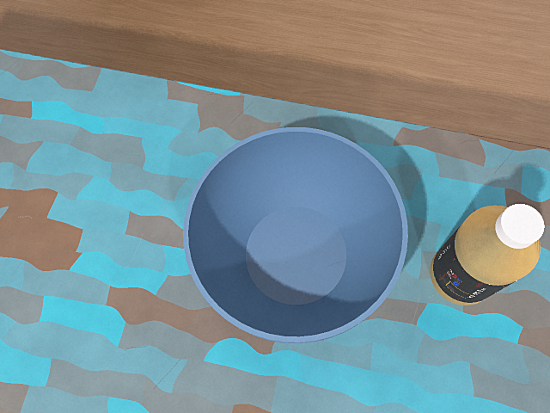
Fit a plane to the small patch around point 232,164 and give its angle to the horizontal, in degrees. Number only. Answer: 81
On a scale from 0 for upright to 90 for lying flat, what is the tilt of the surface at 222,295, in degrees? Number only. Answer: 21
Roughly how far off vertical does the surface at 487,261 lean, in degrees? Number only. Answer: 30
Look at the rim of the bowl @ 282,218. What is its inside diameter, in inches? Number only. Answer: 7
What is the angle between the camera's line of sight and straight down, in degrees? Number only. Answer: 20
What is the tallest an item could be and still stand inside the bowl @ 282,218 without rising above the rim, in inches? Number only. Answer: 4
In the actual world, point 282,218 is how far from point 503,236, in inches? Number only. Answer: 9
